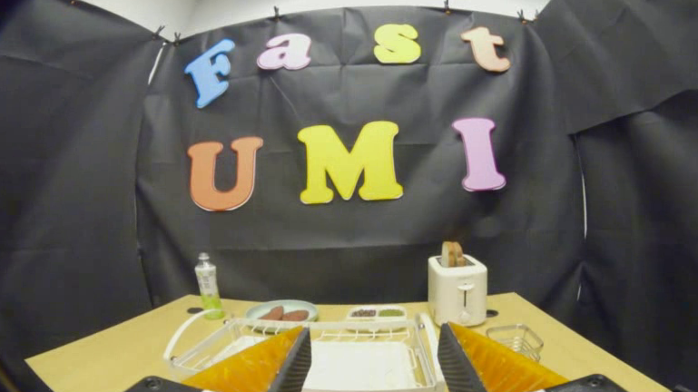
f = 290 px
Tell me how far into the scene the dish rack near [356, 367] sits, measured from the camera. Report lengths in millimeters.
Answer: 420 millimeters
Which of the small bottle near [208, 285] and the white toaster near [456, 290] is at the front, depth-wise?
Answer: the white toaster
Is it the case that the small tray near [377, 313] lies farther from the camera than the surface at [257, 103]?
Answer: no
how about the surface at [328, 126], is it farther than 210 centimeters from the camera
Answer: no
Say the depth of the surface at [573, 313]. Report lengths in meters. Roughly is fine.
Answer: 0.82 meters
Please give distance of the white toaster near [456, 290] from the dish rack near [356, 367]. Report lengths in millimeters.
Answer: 302 millimeters
